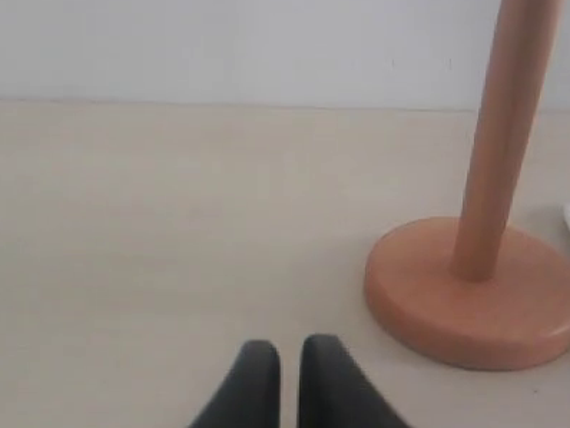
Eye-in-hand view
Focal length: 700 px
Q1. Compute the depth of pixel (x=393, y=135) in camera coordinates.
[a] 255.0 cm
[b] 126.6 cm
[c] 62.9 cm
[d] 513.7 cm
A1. c

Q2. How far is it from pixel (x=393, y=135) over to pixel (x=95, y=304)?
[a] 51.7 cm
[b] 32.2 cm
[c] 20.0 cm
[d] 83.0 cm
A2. b

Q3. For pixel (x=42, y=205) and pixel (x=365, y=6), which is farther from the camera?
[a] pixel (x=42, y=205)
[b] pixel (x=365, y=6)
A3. b

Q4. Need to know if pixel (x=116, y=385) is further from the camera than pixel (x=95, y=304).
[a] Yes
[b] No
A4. b

